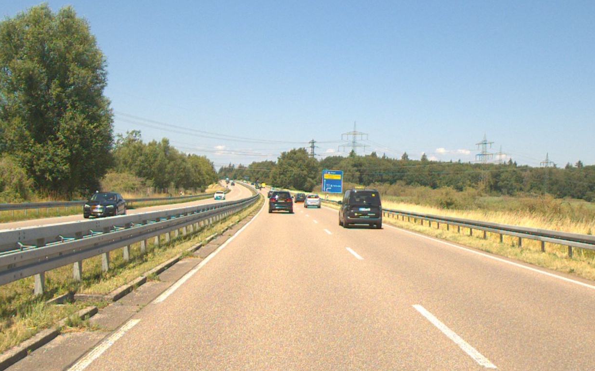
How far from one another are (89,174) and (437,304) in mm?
57325

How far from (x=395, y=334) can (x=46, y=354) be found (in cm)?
369

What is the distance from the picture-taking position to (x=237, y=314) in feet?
32.2

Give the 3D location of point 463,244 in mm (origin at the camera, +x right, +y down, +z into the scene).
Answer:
(5391, 1825, 25298)

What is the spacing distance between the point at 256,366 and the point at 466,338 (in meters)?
2.64

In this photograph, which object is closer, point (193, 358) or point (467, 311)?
point (193, 358)

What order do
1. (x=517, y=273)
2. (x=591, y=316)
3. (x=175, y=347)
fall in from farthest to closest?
(x=517, y=273), (x=591, y=316), (x=175, y=347)

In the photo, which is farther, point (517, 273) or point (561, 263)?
point (561, 263)

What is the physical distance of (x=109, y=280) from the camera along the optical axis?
12536 mm

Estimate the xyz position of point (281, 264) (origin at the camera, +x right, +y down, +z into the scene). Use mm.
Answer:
(-343, 1632, 16792)

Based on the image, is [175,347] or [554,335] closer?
[175,347]

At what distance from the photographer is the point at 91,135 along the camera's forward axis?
59714 millimetres

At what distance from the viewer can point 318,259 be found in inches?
723

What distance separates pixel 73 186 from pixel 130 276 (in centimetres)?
5162

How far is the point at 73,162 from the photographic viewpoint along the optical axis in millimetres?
62849

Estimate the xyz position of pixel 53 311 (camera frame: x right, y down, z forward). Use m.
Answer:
(-2.74, 1.35, 8.82)

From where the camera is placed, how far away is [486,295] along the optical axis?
12180mm

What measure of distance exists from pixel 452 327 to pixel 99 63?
5701 cm

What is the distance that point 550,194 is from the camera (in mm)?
64689

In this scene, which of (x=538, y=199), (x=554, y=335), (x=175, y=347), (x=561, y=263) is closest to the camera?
(x=175, y=347)

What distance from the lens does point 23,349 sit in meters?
7.07

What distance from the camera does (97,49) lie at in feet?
198

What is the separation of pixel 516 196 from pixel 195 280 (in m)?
54.5
